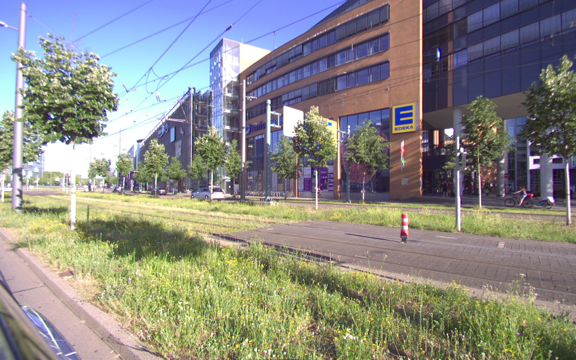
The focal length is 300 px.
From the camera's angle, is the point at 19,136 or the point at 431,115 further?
the point at 431,115

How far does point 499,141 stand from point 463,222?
14759 mm

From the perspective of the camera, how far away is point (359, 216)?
577 inches

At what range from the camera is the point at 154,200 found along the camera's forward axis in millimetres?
29306

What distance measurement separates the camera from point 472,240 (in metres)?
9.35

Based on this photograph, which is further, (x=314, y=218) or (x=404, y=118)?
(x=404, y=118)

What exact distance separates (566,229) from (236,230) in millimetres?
11864

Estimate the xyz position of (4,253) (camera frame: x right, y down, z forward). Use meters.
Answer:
(-6.15, 1.59, 6.60)

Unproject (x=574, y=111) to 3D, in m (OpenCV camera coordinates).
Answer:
(10.65, -2.41, 10.95)

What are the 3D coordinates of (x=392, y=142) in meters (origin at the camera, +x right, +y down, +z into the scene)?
(12.17, -3.94, 33.54)

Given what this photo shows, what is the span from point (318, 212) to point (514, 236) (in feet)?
26.4

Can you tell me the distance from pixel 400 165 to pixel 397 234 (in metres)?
24.5

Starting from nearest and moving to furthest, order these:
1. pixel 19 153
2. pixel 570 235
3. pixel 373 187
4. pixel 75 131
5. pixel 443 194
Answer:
1. pixel 75 131
2. pixel 570 235
3. pixel 19 153
4. pixel 443 194
5. pixel 373 187

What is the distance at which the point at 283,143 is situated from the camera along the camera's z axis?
35.0 meters

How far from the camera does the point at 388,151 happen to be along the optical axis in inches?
1347

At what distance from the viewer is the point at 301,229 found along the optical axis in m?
11.6

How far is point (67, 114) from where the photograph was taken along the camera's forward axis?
8401mm

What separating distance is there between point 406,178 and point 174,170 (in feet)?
135

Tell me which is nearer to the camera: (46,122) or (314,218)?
(46,122)

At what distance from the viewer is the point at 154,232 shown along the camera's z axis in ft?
31.7

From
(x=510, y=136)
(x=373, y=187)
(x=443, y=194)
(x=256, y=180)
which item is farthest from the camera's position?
(x=256, y=180)

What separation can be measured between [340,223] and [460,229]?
4.61 metres

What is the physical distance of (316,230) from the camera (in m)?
11.1
